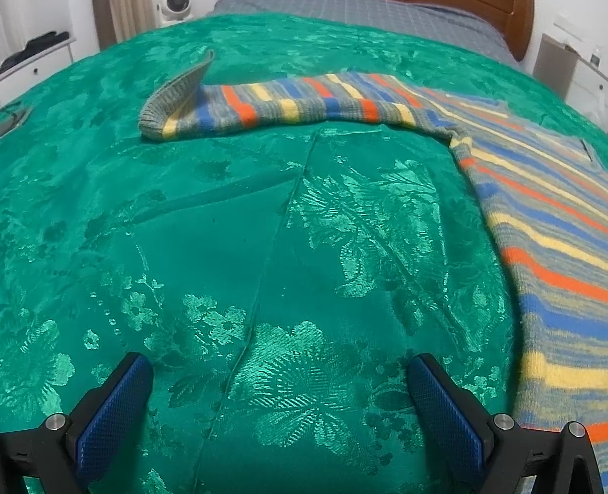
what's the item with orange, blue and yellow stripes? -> a knitted sweater
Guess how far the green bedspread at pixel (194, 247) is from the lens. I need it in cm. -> Its depth is about 11.3 cm.
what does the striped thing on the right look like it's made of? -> knitted yarn
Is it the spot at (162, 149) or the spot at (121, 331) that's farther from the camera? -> The spot at (162, 149) is deeper.
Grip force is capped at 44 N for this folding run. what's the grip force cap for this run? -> 44 N
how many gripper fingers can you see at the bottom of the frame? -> two
